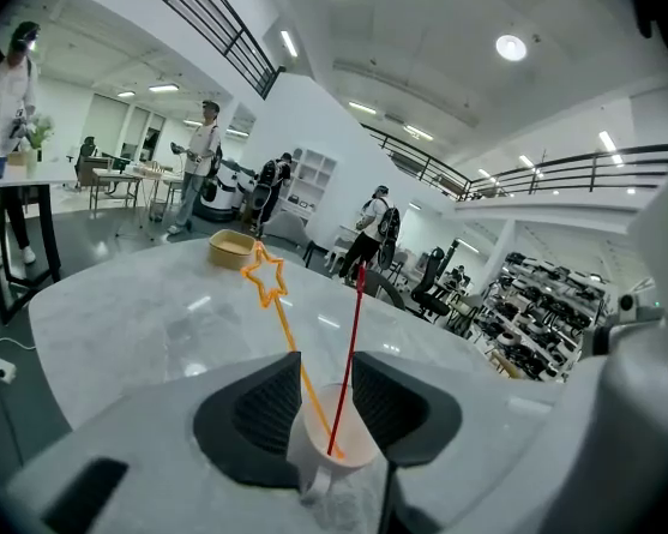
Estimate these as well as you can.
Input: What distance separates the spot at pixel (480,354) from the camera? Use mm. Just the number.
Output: 602
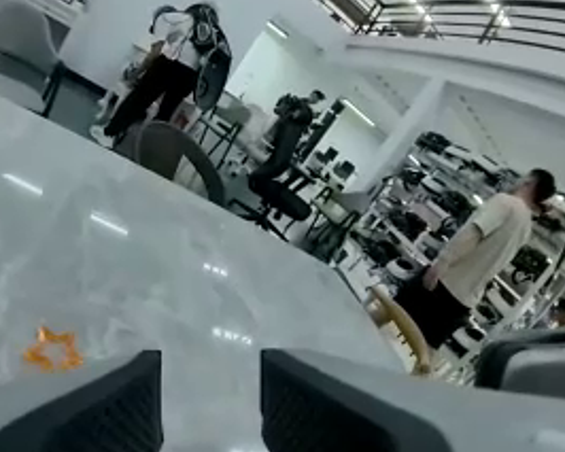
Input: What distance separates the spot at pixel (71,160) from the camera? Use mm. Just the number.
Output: 404
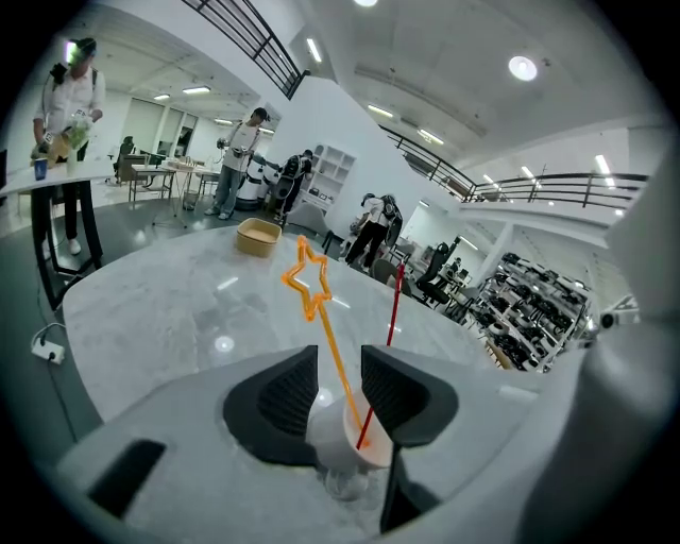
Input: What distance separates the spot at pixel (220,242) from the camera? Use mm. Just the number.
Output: 383
